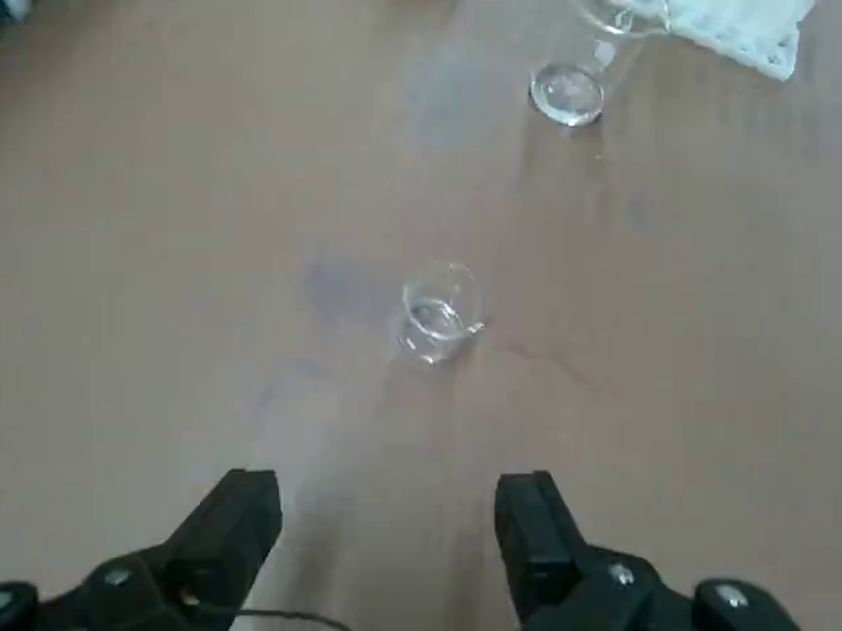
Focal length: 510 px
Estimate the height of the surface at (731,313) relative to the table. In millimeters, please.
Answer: 0 mm
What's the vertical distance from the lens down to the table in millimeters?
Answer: 329 mm
